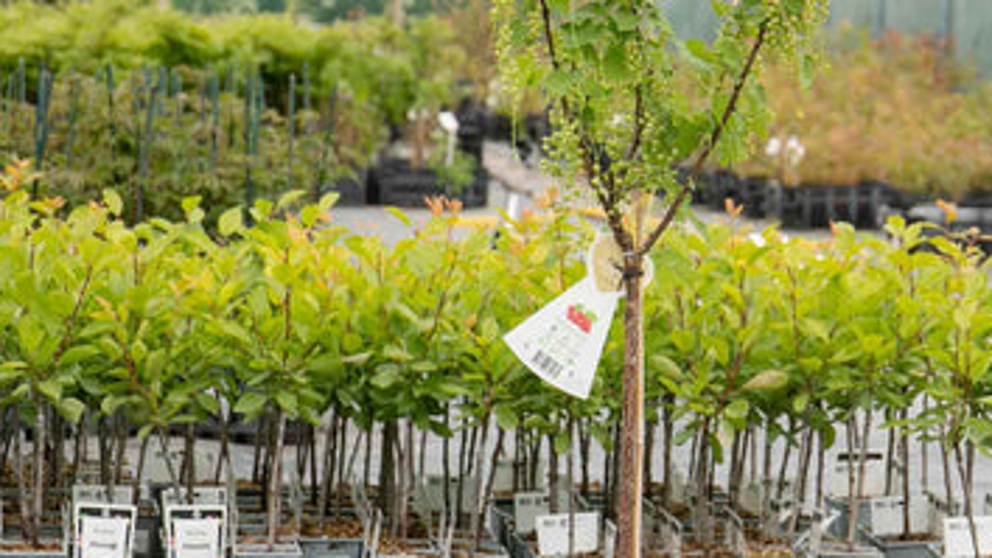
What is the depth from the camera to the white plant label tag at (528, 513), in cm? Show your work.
Edges: (527, 492), (527, 535)
Actual size parallel to the image plane ≈ 13.3 cm
Size in the image = 535 - 492 = 43 px
Focal length ≈ 2240 px
Distance = focal length × actual size / size in the image = 2240 × 13.3 / 43 = 692.8 cm
